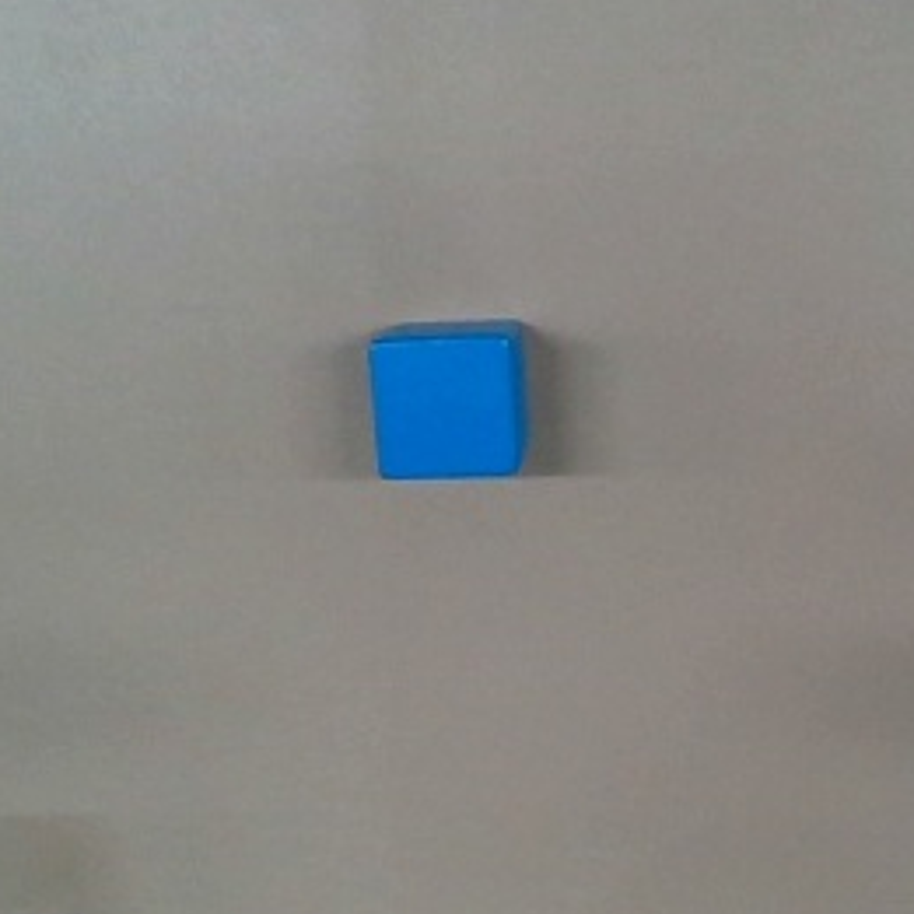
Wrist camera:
Input: Would you mind estimating how wide the blue block at (x=449, y=376) is in centimetres? Answer in JSON.
Output: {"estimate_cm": 5.3}
Input: Report the depth value at the blue block at (x=449, y=376). I need it in centimetres. Answer in JSON.
Output: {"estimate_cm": 47.0}
